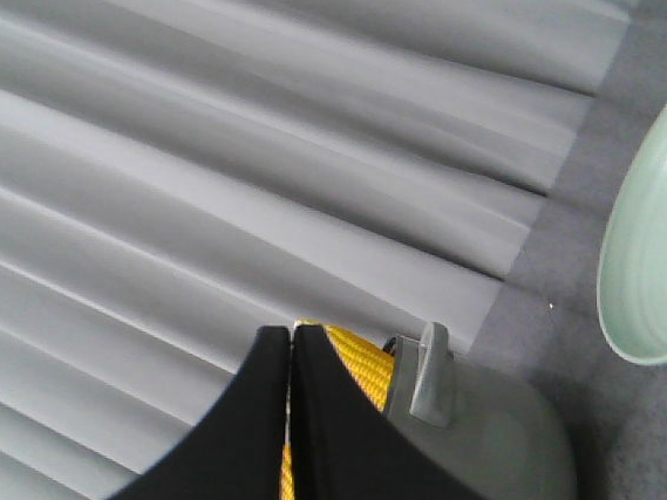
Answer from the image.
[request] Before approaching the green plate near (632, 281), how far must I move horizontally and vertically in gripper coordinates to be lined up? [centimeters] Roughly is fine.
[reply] Right by 23cm, then down by 10cm.
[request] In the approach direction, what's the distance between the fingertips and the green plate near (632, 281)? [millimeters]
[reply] 240mm.
